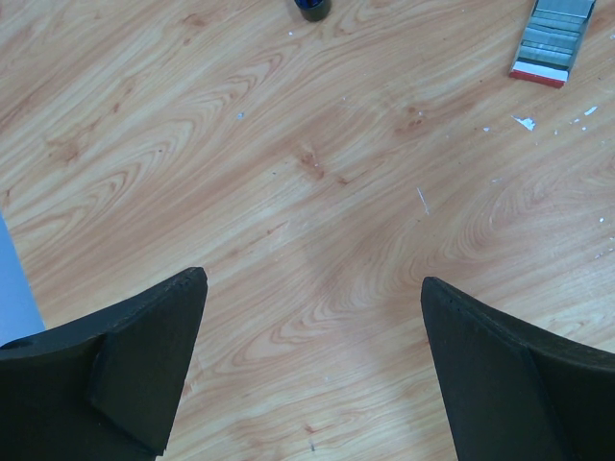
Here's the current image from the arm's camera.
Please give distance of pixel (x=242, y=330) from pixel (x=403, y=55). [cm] 26.7
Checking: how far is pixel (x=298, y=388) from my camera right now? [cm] 31.4
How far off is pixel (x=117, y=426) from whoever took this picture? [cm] 8.6
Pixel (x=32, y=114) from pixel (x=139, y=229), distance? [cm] 18.5
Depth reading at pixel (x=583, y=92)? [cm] 26.9
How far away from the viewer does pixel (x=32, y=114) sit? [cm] 39.6
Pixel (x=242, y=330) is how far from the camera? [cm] 32.8
